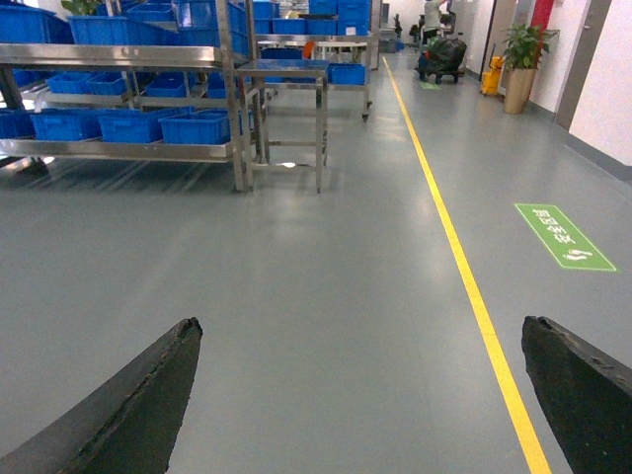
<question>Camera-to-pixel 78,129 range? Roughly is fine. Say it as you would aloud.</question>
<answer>Two hundred fifty-two centimetres.</answer>
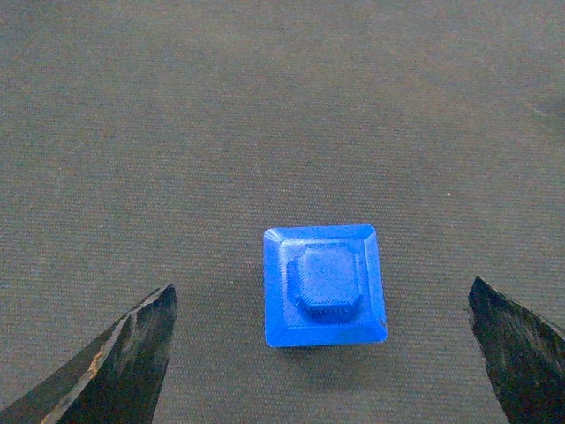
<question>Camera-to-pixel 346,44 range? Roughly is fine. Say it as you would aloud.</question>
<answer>Twenty-eight centimetres.</answer>
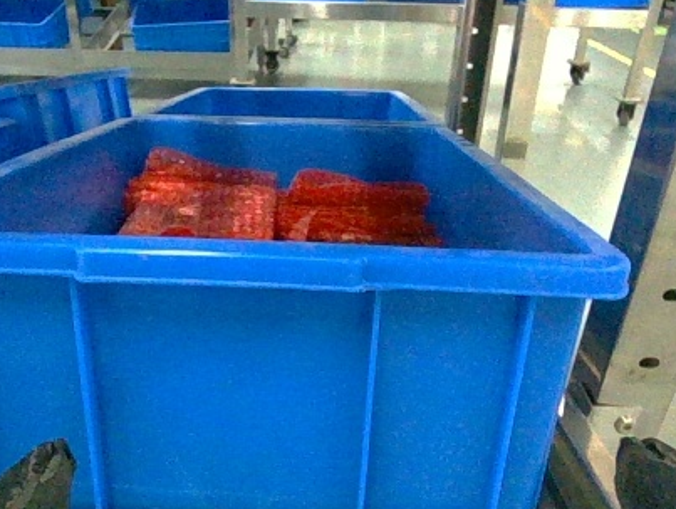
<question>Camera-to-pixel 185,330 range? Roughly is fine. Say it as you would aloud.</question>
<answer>Thirty centimetres.</answer>
